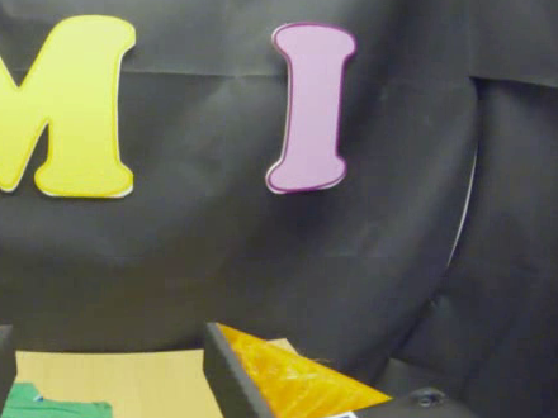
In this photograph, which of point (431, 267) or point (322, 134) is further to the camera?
point (431, 267)

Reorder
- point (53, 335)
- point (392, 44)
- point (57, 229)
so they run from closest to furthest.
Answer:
point (57, 229) < point (53, 335) < point (392, 44)

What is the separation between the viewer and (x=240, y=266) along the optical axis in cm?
71.2

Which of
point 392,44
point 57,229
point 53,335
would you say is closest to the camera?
point 57,229

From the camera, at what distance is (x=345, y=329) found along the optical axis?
34.17 inches

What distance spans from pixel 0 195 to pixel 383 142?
0.681 meters

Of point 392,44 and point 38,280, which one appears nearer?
point 38,280

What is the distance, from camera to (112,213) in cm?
58.6

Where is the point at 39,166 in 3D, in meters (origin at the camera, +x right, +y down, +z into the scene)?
(-0.350, -0.068, 0.522)

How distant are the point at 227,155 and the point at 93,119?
0.218m

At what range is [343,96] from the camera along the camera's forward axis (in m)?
0.691

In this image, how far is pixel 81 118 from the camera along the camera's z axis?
530 millimetres

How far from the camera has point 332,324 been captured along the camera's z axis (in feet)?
2.782

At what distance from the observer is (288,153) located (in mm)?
674

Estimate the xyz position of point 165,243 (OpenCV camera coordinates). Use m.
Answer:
(-0.178, 0.064, 0.632)

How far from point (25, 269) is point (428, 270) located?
826 mm

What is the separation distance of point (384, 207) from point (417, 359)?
0.486 meters

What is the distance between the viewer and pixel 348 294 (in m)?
0.832

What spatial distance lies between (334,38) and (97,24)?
0.404 meters

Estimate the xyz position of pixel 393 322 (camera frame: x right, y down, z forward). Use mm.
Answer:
(297, 300, 920)

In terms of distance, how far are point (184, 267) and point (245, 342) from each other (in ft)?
1.804

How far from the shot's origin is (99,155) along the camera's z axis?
21.82 inches

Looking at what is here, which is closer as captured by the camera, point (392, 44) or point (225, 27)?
point (225, 27)
